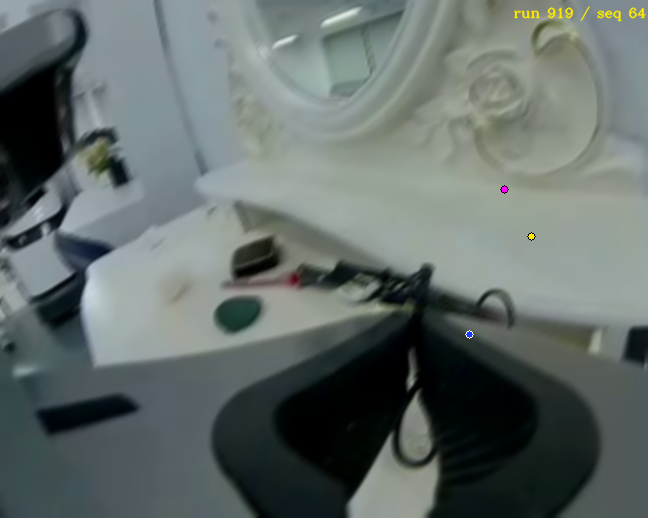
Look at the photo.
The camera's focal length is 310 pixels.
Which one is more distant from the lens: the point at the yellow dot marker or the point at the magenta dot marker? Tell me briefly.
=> The point at the magenta dot marker is further away.
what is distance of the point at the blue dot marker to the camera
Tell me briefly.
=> I'd estimate 7.2 centimetres.
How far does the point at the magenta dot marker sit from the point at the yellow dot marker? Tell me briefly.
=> It comes to 8.1 centimetres.
